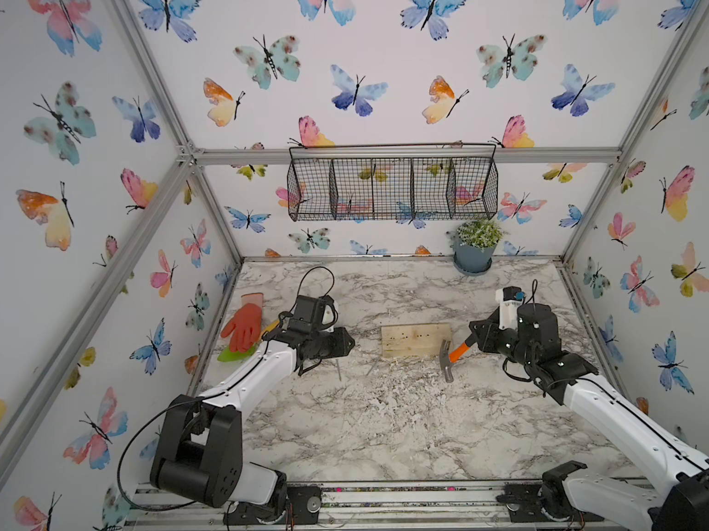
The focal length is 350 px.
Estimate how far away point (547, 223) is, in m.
1.17
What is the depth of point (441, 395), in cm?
91.7
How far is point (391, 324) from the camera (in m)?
1.06
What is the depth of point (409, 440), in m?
0.85
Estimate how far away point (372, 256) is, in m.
1.28
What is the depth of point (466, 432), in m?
0.86
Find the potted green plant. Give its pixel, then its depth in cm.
(477, 240), 109.1 cm
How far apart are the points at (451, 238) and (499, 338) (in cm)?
58.8
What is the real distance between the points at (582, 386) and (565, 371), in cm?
3.9
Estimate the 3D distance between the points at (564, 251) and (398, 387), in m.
0.79
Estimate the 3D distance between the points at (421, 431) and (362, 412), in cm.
15.6
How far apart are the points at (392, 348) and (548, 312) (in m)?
0.46
